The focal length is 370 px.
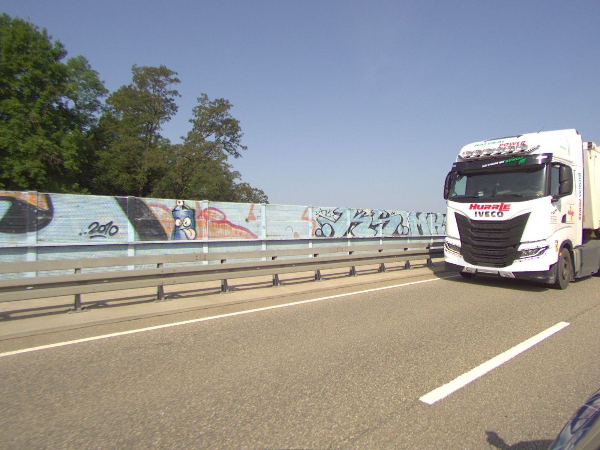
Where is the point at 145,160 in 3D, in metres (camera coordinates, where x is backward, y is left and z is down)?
(-28.13, 11.76, -4.70)

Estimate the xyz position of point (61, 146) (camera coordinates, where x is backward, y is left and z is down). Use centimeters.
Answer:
(-2419, 1566, -497)

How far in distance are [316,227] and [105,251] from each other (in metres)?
6.86

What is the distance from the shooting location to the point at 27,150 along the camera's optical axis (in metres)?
23.8

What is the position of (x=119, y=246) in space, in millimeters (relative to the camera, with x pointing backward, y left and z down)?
(-8959, 4381, 510)

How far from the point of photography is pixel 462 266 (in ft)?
32.3

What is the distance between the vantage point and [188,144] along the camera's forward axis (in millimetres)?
28954

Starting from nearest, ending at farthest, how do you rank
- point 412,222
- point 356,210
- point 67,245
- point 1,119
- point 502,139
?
point 67,245
point 502,139
point 356,210
point 412,222
point 1,119

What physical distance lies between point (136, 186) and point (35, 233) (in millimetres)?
26701

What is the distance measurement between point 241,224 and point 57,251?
4.76 meters

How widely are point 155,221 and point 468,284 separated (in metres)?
8.02

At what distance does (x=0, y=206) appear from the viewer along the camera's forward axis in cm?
749

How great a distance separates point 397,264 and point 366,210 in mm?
2776

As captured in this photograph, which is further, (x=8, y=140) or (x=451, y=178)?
(x=8, y=140)

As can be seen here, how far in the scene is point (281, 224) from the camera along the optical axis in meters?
12.2

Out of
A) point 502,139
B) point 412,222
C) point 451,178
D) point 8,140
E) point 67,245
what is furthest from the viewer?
point 8,140

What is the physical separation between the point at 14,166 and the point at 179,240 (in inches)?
804

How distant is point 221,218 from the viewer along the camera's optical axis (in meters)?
10.8

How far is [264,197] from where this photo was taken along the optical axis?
109 feet

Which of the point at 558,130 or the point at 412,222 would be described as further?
the point at 412,222

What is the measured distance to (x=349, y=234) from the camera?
47.0 ft

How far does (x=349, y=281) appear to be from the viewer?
921 cm

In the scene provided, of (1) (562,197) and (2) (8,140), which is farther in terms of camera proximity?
(2) (8,140)
